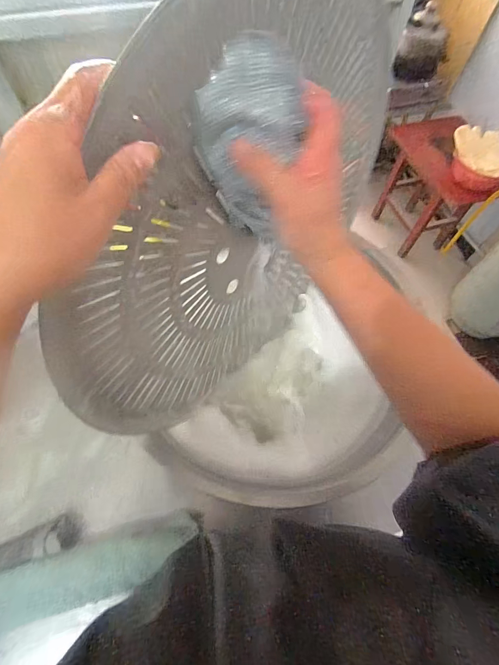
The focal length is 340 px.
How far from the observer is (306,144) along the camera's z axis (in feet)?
0.826

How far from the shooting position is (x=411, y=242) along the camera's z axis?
1.663m

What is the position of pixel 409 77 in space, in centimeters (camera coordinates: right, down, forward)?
(70.7, -113.6, 150.6)

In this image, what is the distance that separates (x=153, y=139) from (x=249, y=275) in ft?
0.832

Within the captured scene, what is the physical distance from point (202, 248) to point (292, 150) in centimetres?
14.0

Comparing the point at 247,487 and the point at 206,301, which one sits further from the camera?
the point at 247,487

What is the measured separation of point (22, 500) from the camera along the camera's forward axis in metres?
0.542

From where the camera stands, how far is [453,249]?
171.0 centimetres

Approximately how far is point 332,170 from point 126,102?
0.489 ft

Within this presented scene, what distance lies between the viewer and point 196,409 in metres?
0.530

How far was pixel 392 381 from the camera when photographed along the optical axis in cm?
29.0

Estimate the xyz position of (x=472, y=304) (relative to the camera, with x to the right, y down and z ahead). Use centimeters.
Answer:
(94.7, -12.0, 148.1)

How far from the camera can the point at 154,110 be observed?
8.61 inches

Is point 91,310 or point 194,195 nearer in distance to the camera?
point 91,310

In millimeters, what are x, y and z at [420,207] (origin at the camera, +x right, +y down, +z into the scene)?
(835, -614, 1683)

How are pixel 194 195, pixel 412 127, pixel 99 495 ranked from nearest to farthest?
pixel 194 195 → pixel 99 495 → pixel 412 127

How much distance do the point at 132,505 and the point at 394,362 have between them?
0.479 meters

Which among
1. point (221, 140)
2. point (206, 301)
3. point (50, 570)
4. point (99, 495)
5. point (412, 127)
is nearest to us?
point (221, 140)

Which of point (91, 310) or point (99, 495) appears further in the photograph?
point (99, 495)

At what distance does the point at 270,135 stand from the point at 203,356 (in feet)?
1.007

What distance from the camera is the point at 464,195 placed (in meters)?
1.460

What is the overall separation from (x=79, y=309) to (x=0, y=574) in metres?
0.473

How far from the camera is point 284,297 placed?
0.601m
